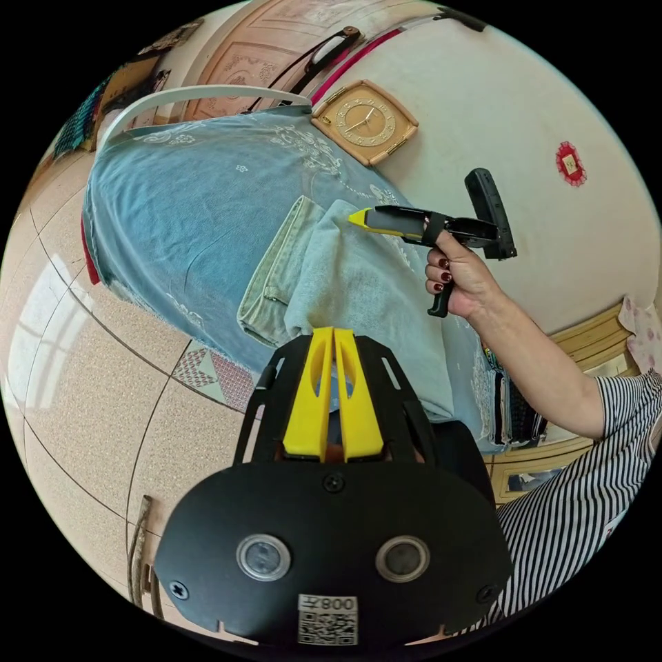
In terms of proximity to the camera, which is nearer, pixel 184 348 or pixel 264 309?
pixel 264 309

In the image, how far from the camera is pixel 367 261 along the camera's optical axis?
28.8 cm

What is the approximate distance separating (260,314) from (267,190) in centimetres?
23.8

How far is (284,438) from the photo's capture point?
0.064 m

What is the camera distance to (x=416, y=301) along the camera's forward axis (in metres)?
0.376

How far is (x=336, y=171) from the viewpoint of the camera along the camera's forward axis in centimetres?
45.7

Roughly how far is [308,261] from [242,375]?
606 mm

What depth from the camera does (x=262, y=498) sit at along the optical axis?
0.042 m

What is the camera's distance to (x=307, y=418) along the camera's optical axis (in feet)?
0.232

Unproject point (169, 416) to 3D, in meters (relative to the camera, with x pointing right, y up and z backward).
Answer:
(-0.563, -0.271, -0.491)

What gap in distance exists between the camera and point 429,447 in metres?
0.060

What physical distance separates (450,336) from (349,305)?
501mm

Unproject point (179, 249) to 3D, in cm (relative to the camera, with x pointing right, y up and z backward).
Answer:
(-18.4, 10.4, -17.4)

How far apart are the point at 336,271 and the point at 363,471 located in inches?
8.80

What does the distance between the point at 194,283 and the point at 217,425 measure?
1.943 ft

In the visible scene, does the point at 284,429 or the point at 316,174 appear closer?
the point at 284,429

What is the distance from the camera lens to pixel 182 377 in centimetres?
55.2

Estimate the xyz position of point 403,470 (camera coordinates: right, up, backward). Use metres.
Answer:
(0.022, -0.041, -0.049)

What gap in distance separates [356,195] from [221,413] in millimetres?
843

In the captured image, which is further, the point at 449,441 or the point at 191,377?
the point at 191,377

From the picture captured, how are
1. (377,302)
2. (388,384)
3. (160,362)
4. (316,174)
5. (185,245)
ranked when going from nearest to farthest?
(388,384), (185,245), (377,302), (316,174), (160,362)

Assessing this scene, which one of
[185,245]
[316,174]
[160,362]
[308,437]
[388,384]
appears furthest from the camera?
[160,362]

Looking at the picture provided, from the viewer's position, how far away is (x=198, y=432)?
1.744 ft
